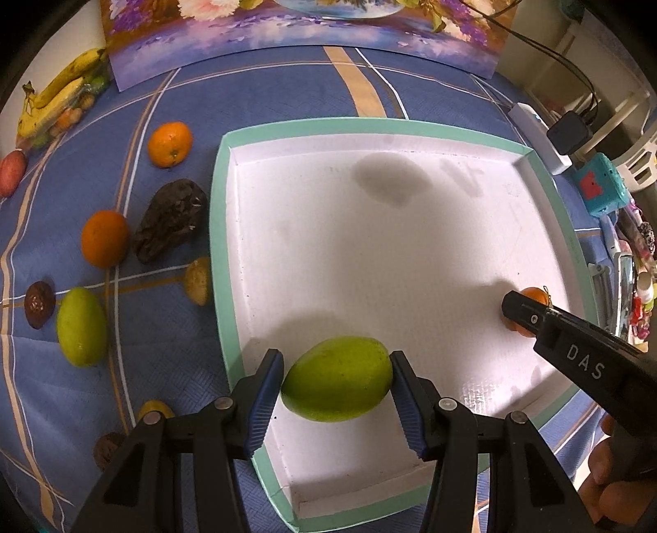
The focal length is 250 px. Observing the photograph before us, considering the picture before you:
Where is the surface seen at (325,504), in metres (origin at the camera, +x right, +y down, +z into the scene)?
(-0.004, 0.122, 0.104)

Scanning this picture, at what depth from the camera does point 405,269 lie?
5.78 inches

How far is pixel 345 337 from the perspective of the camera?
11.0cm

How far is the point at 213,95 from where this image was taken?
16.5 centimetres

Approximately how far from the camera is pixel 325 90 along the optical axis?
176 mm

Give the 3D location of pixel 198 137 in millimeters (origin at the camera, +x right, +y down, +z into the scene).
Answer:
(-105, -119, 151)

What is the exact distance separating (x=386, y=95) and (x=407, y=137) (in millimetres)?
73

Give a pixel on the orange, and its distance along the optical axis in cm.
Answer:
[534,295], 12.9 cm

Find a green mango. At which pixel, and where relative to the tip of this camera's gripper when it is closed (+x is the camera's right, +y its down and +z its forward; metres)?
(336,378), offset (0.002, 0.000, -0.036)

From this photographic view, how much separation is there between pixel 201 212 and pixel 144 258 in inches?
1.77

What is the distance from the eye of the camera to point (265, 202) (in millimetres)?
145

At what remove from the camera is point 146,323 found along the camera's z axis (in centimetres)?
12.1

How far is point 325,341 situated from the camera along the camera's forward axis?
109 mm

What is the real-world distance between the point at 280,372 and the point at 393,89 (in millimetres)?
263

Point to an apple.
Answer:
(12, 171)

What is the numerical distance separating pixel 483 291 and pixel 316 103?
0.643 feet

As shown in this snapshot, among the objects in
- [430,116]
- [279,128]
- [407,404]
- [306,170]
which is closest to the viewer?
[407,404]

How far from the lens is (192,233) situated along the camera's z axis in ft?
0.414

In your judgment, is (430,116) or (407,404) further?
(430,116)

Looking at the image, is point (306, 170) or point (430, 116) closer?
point (306, 170)

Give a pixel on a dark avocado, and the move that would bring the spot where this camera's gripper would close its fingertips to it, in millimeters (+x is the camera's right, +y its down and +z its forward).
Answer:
(170, 219), offset (-88, -72, -17)
